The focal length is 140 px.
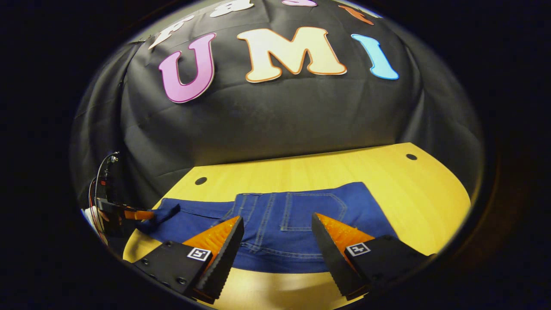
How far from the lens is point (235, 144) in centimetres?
51.4

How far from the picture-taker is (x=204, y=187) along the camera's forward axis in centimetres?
43.4

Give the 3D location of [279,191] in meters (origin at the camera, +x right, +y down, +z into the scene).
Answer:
(0.009, 0.105, 0.374)

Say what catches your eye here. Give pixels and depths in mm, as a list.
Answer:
- jeans (275,224): 235 mm

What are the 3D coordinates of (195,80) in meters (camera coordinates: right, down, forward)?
(-0.297, -0.324, 0.359)

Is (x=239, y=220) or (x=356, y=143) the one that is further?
(x=356, y=143)

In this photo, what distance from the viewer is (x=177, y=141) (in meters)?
0.496

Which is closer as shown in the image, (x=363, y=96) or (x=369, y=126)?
(x=363, y=96)

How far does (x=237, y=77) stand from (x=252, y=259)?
551 millimetres

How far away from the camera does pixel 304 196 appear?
30.2cm

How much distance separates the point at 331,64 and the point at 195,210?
687mm

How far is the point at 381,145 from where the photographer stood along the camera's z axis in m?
0.506

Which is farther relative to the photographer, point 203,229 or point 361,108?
point 361,108

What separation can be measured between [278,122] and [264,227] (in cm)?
37.3

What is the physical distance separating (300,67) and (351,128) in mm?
319

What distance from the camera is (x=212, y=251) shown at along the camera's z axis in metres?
0.068

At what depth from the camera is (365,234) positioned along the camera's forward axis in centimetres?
7.9

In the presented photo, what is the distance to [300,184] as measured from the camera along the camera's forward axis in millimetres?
386
